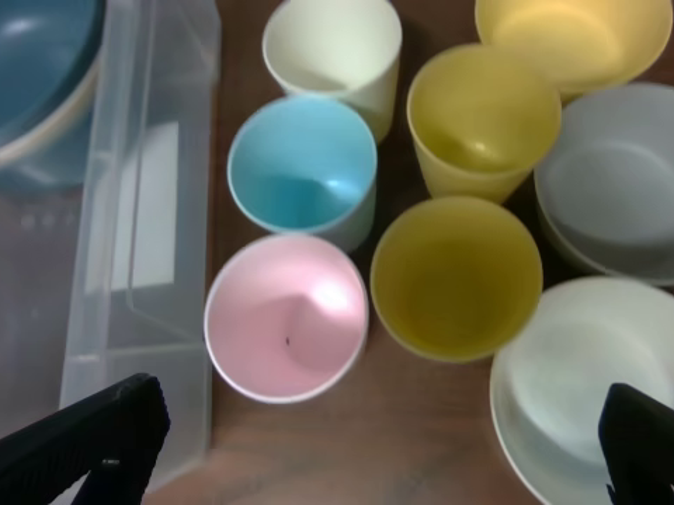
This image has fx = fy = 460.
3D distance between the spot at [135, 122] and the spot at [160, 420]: 0.157 m
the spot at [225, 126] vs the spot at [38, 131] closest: the spot at [38, 131]
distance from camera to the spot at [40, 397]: 0.307 m
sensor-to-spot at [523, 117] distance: 0.250 m
